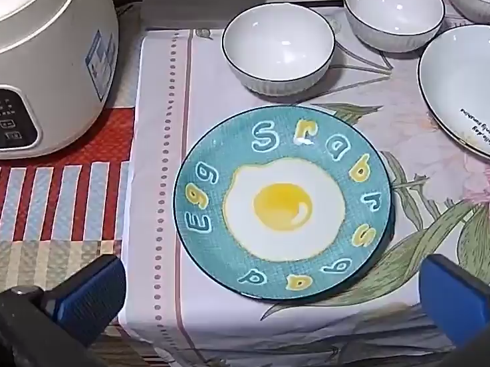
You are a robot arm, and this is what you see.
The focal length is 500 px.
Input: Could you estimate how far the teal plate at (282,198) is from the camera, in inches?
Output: Roughly 18.7 inches.
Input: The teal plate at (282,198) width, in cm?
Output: About 19.9 centimetres, judging by the image.
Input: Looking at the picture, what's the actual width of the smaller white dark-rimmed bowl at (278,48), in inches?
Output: 4.6 inches
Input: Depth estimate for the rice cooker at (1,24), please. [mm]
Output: It's 354 millimetres away.
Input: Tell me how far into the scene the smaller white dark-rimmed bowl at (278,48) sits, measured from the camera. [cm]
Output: Somewhere near 55.8 centimetres.
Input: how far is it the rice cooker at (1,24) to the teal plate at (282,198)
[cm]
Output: About 29.9 centimetres, straight-line.
